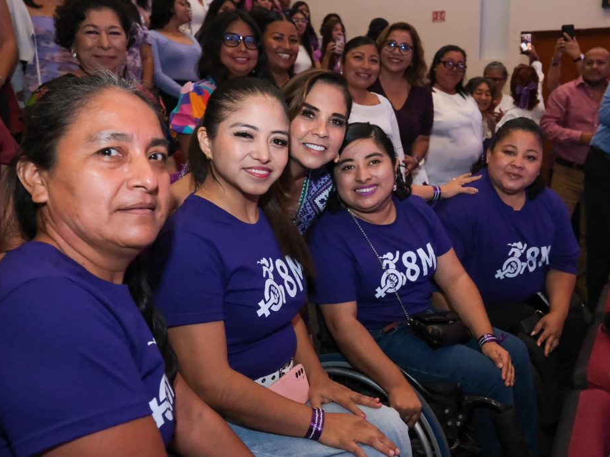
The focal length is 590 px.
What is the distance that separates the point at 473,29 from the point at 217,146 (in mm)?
7143

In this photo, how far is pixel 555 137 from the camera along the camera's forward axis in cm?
440

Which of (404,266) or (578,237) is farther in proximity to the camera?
(578,237)

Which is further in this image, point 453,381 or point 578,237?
point 578,237

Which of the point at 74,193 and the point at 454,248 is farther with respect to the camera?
the point at 454,248

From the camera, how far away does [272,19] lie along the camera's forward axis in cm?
304

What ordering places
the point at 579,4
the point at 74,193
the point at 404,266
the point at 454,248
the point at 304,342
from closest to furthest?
the point at 74,193
the point at 304,342
the point at 404,266
the point at 454,248
the point at 579,4

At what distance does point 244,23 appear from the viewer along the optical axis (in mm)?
2642

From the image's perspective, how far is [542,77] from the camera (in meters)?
6.49

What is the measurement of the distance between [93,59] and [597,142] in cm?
298

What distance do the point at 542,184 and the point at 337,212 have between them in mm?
1095

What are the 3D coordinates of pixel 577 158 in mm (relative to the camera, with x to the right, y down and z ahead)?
(2020, -516, 4300)

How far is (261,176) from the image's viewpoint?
1558 millimetres

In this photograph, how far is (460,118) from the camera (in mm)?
3534

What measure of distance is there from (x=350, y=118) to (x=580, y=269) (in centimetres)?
233

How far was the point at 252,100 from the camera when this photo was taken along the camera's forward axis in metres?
1.57

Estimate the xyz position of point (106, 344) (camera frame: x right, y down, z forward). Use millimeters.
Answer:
(-279, 163, 829)

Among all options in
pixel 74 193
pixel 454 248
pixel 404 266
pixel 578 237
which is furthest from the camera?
pixel 578 237

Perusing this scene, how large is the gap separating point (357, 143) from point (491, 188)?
0.80 metres

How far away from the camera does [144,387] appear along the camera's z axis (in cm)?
92

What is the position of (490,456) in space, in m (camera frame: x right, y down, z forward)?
(0.64, 0.78, 2.00)

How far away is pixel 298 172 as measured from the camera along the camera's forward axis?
6.73ft

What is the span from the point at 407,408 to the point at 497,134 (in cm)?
148
